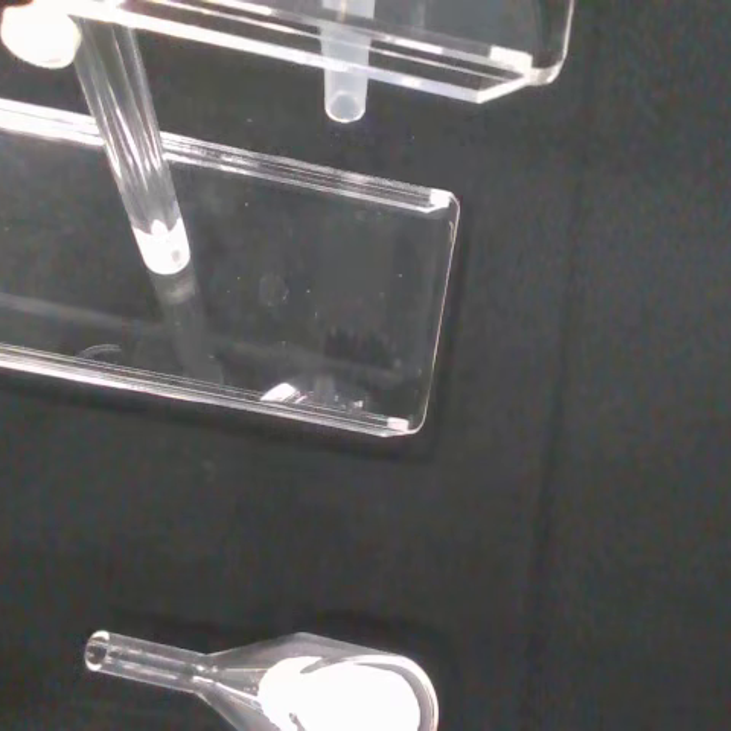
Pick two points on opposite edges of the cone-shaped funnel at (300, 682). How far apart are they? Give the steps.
Actual size ≈ 8.9 cm
Edges: (132, 680), (429, 684)
Size in the image = √((429 - 132)² + (684 - 680)²) = 297 px
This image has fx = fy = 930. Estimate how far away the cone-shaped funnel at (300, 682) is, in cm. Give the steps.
Depth = focal length × actual size / size in the image = 930 × 8.9 / 297 = 27.9 cm
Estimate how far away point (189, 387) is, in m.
0.320
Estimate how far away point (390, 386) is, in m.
0.330
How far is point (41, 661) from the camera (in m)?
0.285
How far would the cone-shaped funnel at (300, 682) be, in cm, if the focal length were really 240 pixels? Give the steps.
Depth = focal length × actual size / size in the image = 240 × 8.9 / 297 = 7.2 cm
